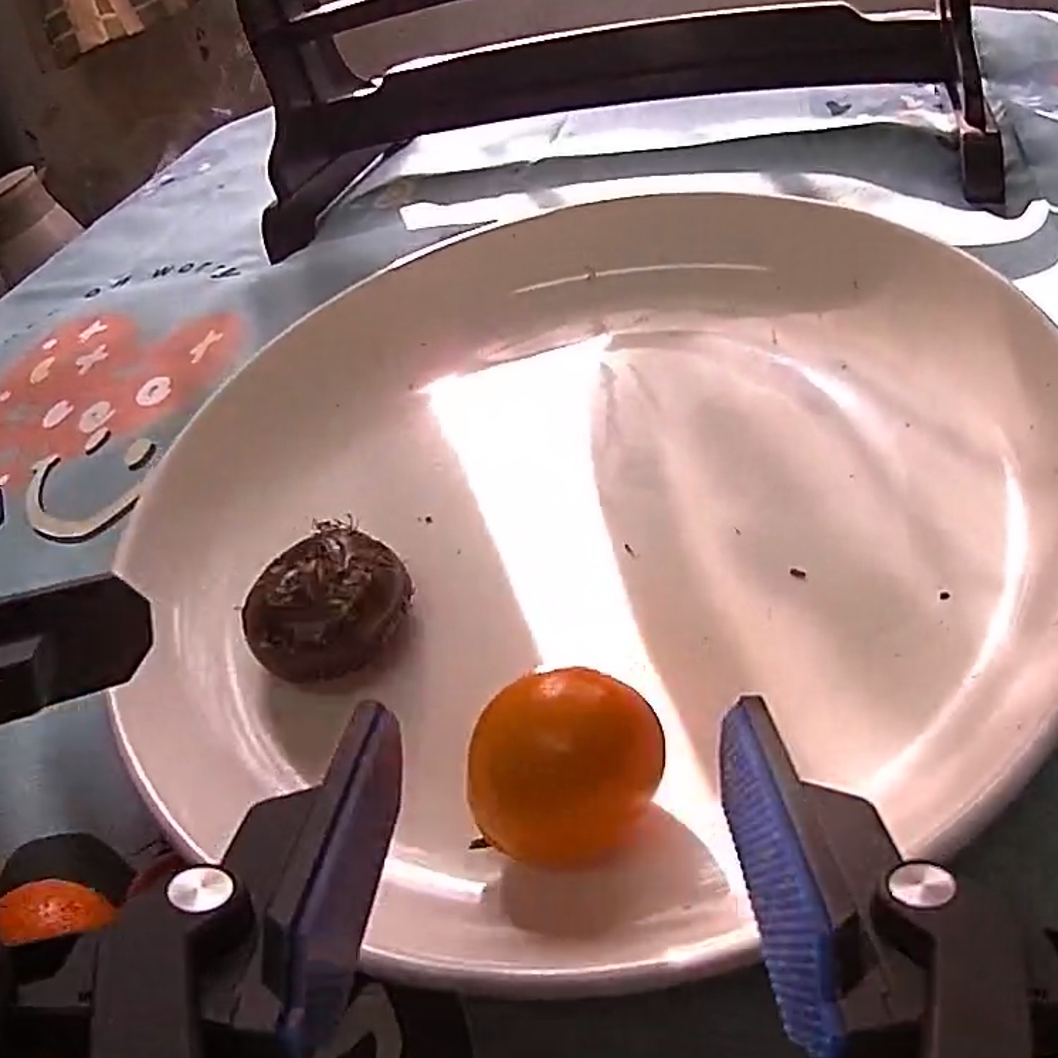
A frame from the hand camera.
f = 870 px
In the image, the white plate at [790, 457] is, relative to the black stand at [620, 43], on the right.
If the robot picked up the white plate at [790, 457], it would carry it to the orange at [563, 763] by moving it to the left in the frame.
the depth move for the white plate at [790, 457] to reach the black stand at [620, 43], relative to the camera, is farther
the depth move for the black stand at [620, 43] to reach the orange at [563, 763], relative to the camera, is closer
